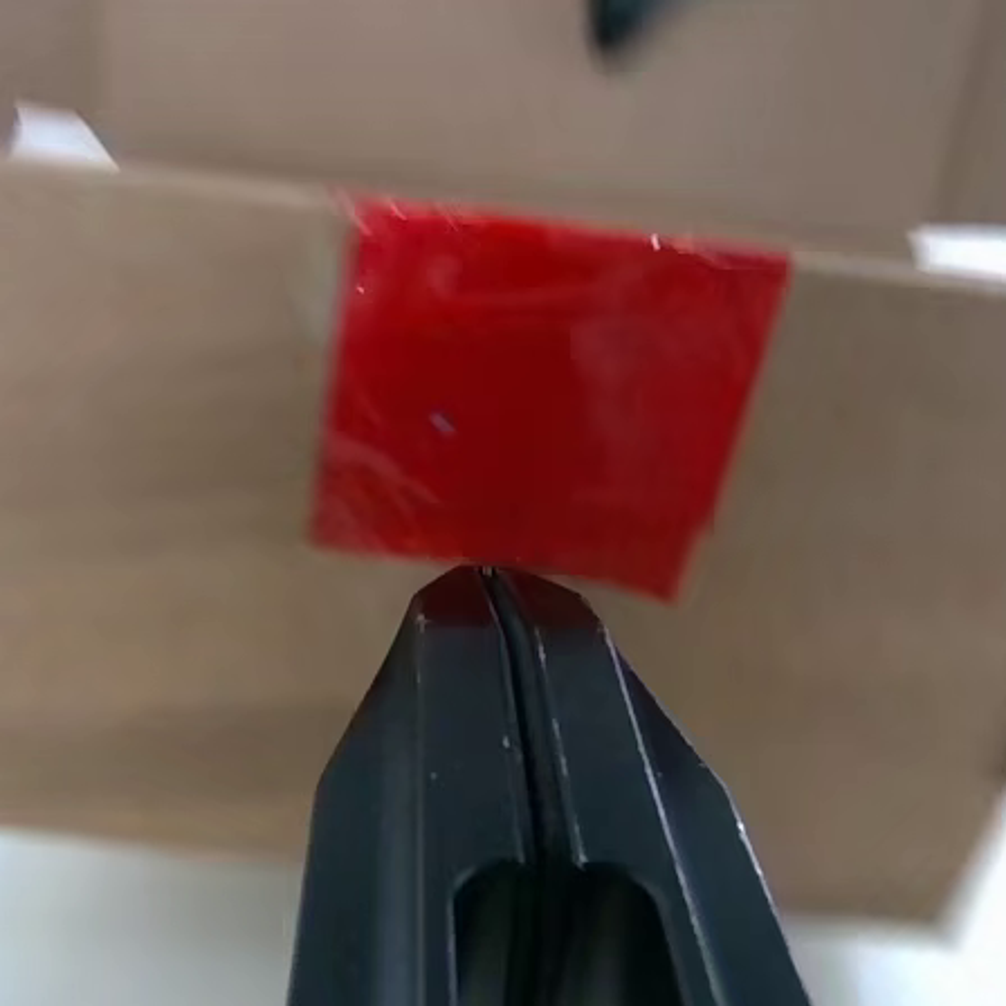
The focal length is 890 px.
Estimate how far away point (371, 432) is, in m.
0.09
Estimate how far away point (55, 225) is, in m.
0.08
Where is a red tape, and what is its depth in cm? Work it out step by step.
Location: (540, 394)
Opposite edges: (331, 367), (742, 429)
Size in the image = √((742 − 331)² + (429 − 367)²) = 416 px
True size ≈ 4.3 cm
Depth = focal length × true size / size in the image = 890 × 4.3 / 416 = 9.2 cm
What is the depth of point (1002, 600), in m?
0.10
